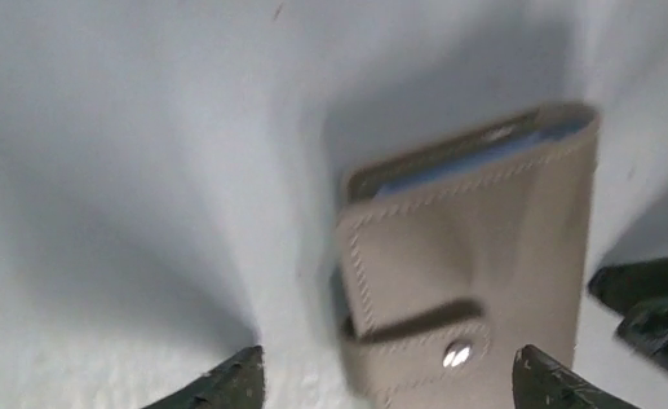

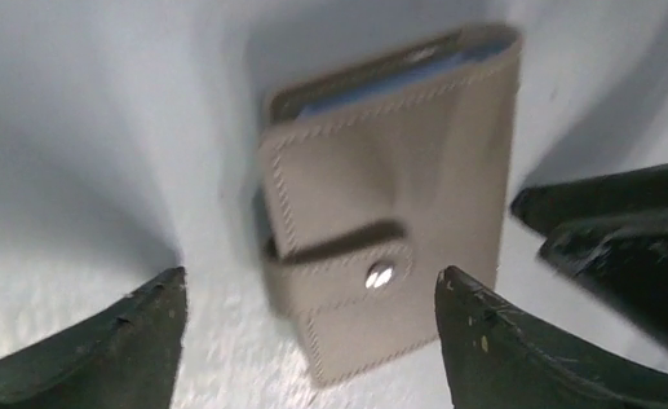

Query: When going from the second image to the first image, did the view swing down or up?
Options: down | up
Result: up
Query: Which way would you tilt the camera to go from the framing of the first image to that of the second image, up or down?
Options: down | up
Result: down
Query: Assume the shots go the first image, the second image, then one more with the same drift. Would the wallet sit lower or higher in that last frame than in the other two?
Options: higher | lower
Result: higher
